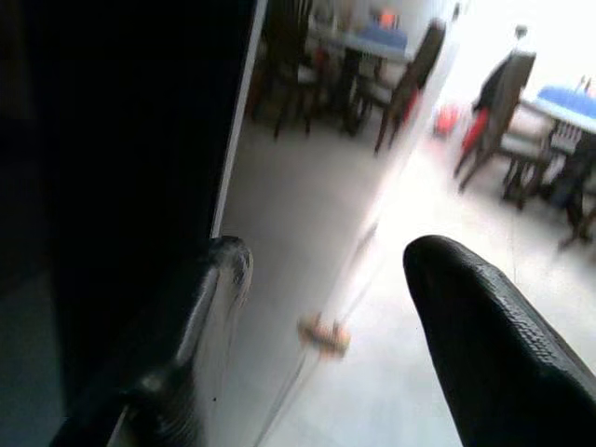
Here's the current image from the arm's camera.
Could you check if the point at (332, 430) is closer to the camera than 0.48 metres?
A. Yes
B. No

B

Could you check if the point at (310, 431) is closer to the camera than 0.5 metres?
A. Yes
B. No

B

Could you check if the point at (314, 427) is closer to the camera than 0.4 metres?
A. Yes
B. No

B

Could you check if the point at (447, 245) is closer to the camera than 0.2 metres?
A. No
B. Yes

B

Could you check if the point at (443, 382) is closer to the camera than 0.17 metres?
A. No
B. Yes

B

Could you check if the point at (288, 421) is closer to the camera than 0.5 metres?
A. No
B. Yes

A

